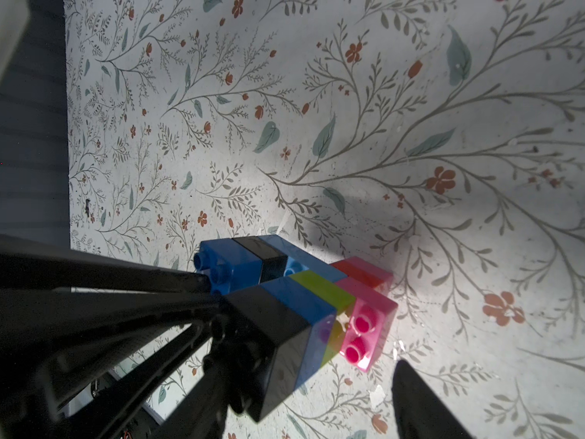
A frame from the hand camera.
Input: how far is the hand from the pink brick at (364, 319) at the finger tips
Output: My estimate: 3.6cm.
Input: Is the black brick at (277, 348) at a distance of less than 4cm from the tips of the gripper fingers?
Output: Yes
